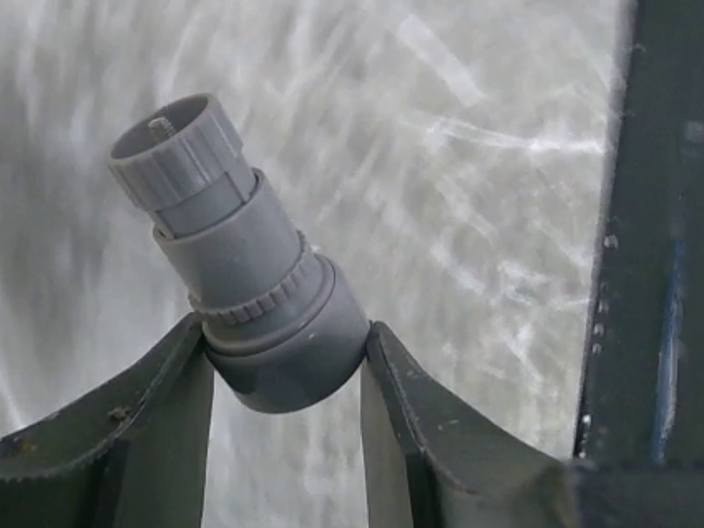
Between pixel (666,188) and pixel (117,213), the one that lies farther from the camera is pixel (666,188).
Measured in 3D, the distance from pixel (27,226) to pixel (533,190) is 10.0 in.
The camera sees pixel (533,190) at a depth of 14.2 in.
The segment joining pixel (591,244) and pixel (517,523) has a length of 14.3 in.
